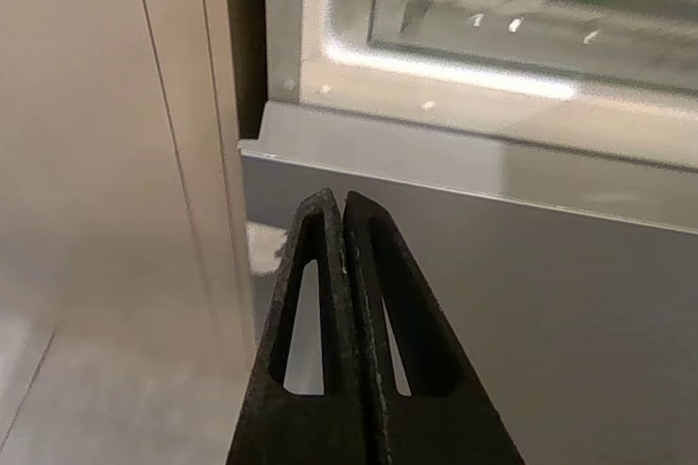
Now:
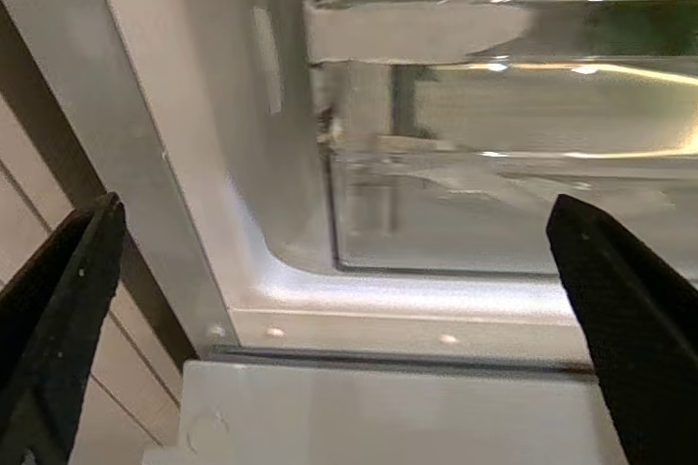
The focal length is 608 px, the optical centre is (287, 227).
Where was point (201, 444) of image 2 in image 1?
[271, 142]
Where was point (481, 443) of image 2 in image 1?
[438, 162]
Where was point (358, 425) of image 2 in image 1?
[367, 145]
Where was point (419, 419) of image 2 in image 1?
[403, 147]
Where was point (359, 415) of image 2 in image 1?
[368, 141]
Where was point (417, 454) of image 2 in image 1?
[399, 162]
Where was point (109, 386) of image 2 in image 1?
[195, 146]
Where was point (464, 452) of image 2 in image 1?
[427, 164]
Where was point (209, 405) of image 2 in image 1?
[278, 125]
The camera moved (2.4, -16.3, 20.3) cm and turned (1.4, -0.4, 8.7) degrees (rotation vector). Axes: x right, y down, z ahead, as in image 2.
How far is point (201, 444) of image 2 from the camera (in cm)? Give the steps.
Match in image 1: (271, 142)
Lens distortion: small
With the camera's turn undone = (271, 142) rotated by (-1.4, 0.4, -8.7) degrees = (264, 160)
Parallax in y = 160 − 444 = -284 px
Pixels from centre = 160 − 227 = -67 px
Depth = (focal length × move down − pixels from centre × move ahead) ÷ parallax = (608 × (-16.3) − (-67) × 20.3) ÷ (-284) = (-9910.4 − (-1360.1)) ÷ (-284) = -8550.3 ÷ (-284) = 30.1 cm
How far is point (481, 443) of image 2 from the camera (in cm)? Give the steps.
Match in image 1: (438, 162)
Lens distortion: small
With the camera's turn undone = (438, 162) rotated by (-1.4, 0.4, -8.7) degrees = (432, 154)
Parallax in y = 154 − 443 = -289 px
Pixels from centre = 154 − 227 = -73 px
Depth = (focal length × move down − pixels from centre × move ahead) ÷ parallax = (608 × (-16.3) − (-73) × 20.3) ÷ (-289) = (-9910.4 − (-1481.9)) ÷ (-289) = -8428.5 ÷ (-289) = 29.2 cm
